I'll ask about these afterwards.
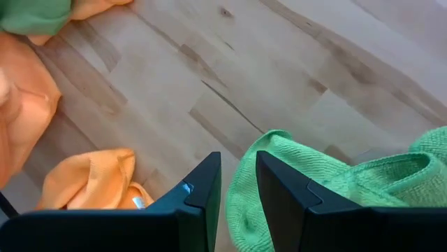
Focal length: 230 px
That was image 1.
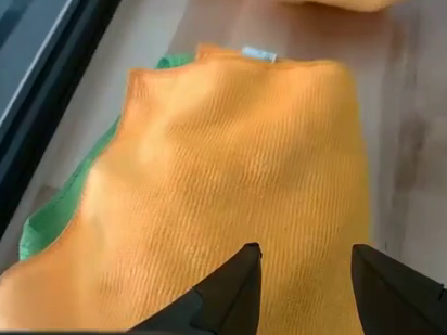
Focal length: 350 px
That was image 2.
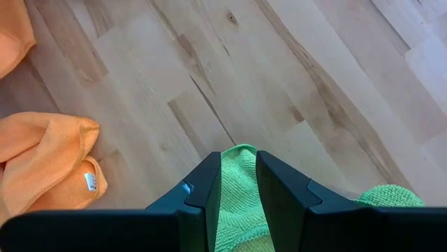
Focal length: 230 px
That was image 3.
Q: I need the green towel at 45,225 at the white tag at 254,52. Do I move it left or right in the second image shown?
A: right
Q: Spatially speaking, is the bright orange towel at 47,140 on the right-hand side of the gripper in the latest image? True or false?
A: false
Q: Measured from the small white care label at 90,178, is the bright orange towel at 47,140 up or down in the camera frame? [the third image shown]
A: up
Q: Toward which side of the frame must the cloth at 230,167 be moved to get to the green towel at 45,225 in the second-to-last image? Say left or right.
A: left
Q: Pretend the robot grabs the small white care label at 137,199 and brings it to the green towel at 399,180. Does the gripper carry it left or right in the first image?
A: right
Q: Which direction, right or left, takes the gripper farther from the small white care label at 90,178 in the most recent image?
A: right
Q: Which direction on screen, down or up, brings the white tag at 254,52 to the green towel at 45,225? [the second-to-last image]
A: down
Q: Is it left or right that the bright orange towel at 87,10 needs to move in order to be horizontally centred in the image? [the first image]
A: right
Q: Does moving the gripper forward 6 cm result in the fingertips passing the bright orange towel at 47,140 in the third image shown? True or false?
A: false
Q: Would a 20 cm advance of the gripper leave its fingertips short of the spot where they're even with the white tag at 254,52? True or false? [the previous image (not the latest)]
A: false
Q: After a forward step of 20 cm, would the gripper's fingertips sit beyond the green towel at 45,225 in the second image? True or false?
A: true
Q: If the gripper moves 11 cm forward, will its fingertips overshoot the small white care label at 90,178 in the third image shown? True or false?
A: false
